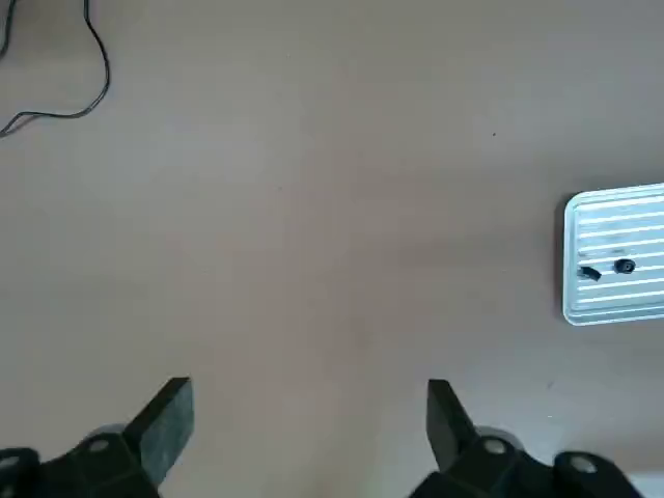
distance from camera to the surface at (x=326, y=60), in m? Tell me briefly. The depth of the surface at (x=326, y=60) is 0.528 metres.
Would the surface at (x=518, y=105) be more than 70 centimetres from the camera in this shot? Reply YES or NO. NO
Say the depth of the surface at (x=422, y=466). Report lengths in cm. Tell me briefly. The surface at (x=422, y=466) sits 66.2 centimetres from the camera.
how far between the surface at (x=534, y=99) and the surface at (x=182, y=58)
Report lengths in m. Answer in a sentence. A straight line from the surface at (x=534, y=99) to the surface at (x=182, y=58) would be 0.473 metres long.
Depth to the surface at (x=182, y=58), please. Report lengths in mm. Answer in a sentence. The estimated depth of the surface at (x=182, y=58) from the camera is 528 millimetres.
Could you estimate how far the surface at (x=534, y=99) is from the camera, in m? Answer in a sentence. From where the picture was taken, the surface at (x=534, y=99) is about 0.537 metres away.
